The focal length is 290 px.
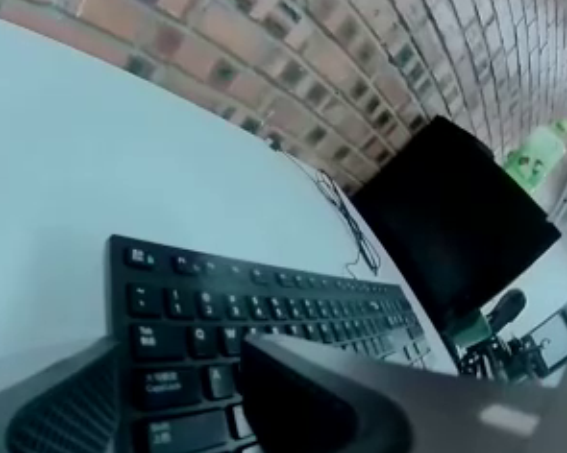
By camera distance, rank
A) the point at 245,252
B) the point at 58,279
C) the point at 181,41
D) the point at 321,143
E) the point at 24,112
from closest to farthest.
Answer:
the point at 58,279
the point at 24,112
the point at 245,252
the point at 181,41
the point at 321,143

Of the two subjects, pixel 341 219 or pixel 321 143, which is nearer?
pixel 341 219

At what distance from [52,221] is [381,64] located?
0.62 m

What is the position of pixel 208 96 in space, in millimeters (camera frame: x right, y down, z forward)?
(-109, -208, 427)

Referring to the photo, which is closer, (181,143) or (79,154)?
(79,154)

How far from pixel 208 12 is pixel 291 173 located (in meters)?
0.29

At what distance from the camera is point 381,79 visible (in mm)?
579

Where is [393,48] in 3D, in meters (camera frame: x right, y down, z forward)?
(0.232, -0.330, 0.530)

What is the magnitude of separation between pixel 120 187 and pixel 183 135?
15.6 cm

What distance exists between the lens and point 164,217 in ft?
0.65

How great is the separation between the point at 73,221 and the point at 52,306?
0.181 ft

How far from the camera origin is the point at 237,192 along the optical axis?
316 millimetres

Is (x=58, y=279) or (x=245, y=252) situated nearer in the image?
(x=58, y=279)

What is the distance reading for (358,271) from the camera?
17.00 inches

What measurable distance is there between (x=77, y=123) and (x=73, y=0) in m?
0.20

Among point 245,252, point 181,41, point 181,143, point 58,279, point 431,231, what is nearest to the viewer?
point 58,279

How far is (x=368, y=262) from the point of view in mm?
489

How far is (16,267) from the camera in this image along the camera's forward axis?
92 millimetres

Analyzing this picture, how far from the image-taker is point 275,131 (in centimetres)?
55.5

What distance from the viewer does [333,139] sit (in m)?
0.65

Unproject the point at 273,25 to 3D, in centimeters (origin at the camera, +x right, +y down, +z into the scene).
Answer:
(0.5, -29.7, 38.8)

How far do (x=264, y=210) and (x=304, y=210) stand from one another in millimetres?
115

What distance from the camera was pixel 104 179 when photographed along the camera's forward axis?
6.78 inches
